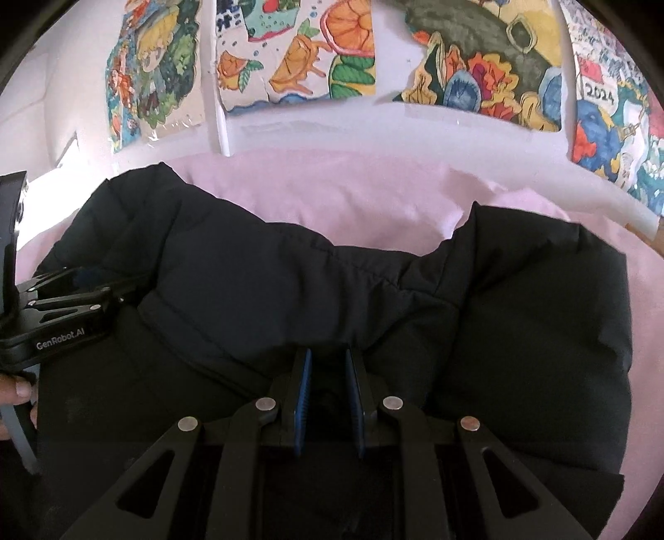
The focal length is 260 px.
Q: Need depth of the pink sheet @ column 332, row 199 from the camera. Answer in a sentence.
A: The pink sheet @ column 332, row 199 has a depth from the camera of 19.8cm.
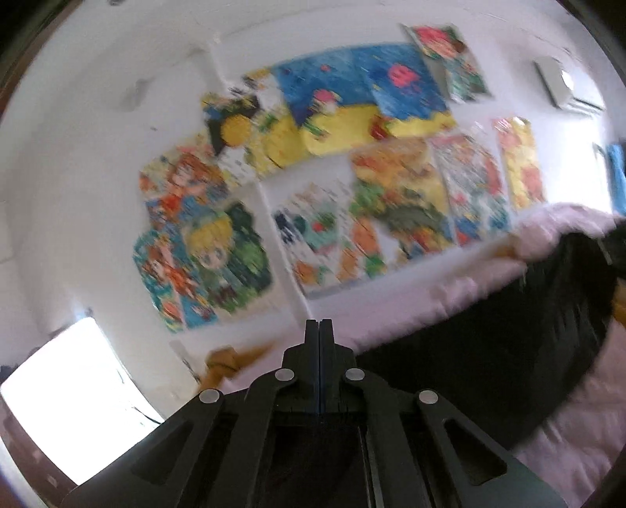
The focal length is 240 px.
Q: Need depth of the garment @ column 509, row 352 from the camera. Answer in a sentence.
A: The garment @ column 509, row 352 has a depth from the camera of 35.0cm.
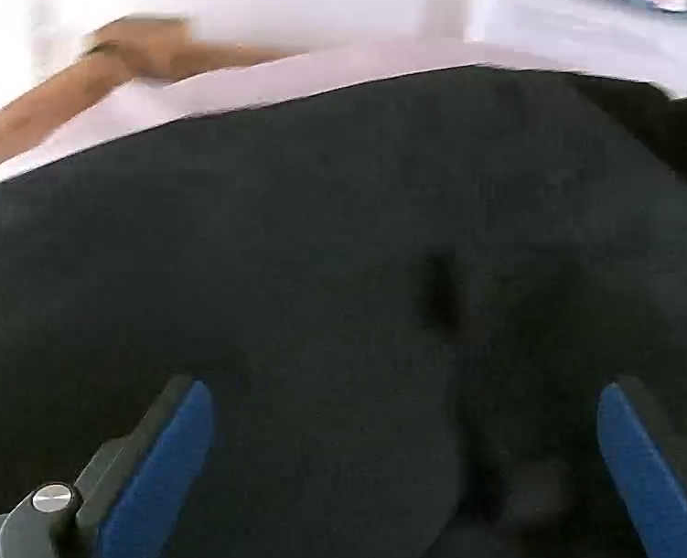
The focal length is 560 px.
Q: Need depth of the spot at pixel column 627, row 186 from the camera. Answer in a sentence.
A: The spot at pixel column 627, row 186 has a depth from the camera of 29.7cm.
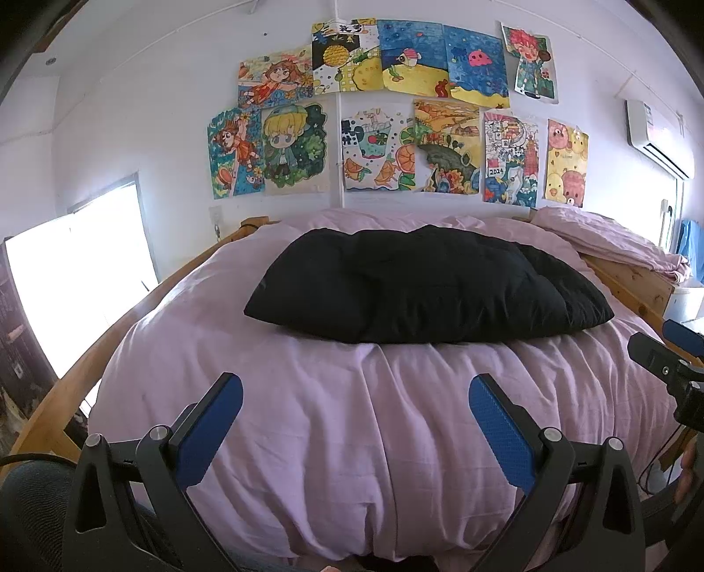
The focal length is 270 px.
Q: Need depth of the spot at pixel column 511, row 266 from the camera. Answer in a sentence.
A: The spot at pixel column 511, row 266 has a depth from the camera of 31.8cm.
